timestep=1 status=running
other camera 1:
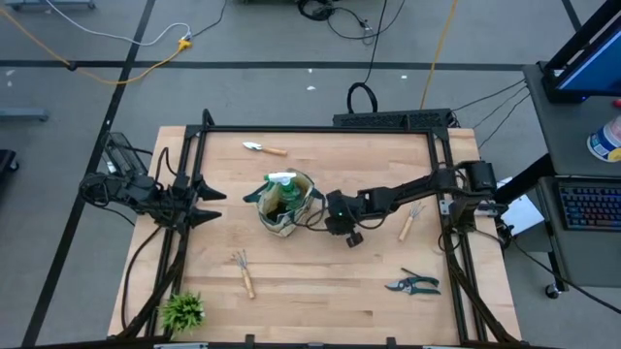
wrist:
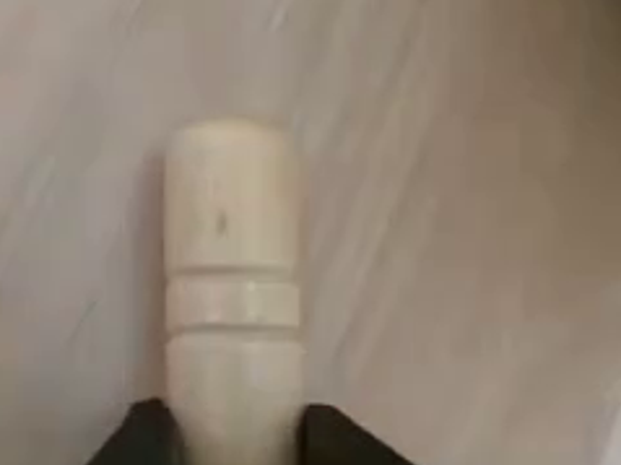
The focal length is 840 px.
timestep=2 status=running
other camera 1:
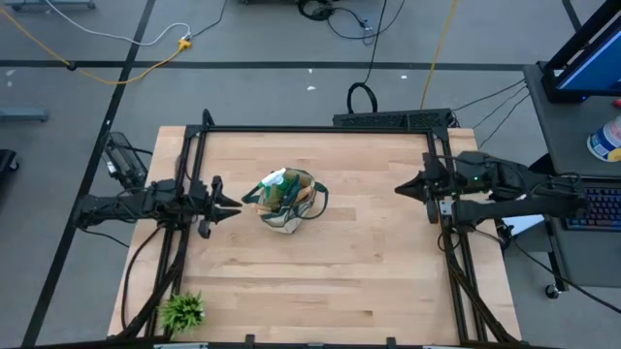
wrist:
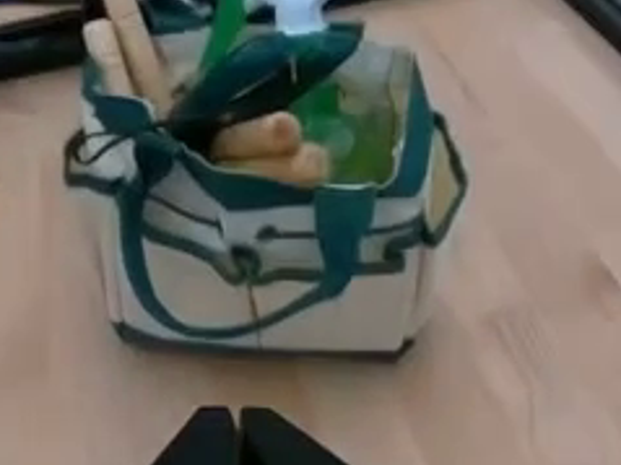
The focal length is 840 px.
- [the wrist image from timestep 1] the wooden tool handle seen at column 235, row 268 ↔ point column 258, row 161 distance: 1.2 cm
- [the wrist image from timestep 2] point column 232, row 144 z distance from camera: 37.3 cm
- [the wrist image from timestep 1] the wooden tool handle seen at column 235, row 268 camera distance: 9.2 cm
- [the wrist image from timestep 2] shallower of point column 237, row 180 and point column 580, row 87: point column 237, row 180
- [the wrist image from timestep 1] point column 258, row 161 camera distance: 9.3 cm
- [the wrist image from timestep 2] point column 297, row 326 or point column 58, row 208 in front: point column 297, row 326
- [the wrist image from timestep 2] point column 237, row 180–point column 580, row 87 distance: 37.7 cm
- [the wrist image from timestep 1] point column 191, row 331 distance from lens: 9.2 cm
